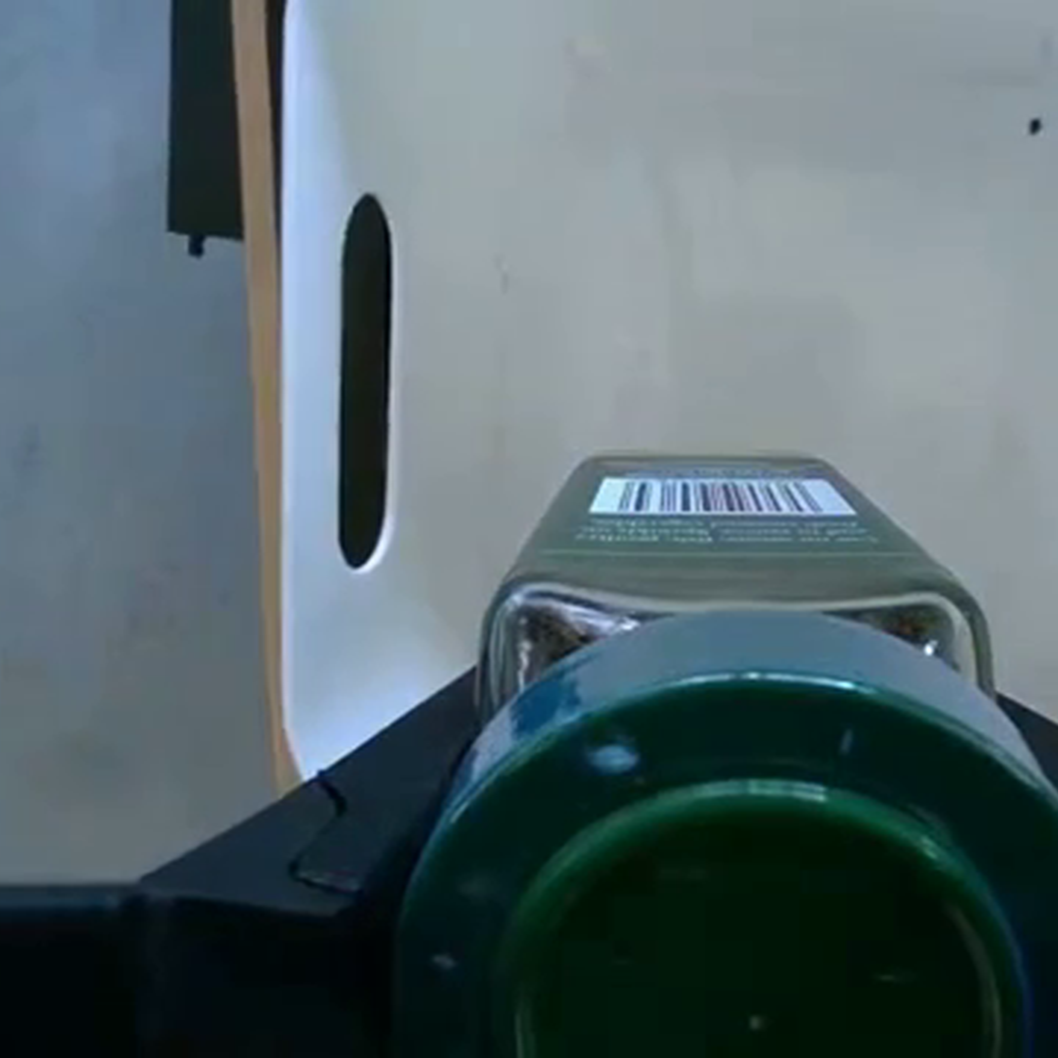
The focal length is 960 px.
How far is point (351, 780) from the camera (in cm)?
7.5
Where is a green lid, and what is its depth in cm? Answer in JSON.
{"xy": [759, 909], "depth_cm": 5.9}
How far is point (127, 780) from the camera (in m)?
1.027
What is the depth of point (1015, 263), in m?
0.180
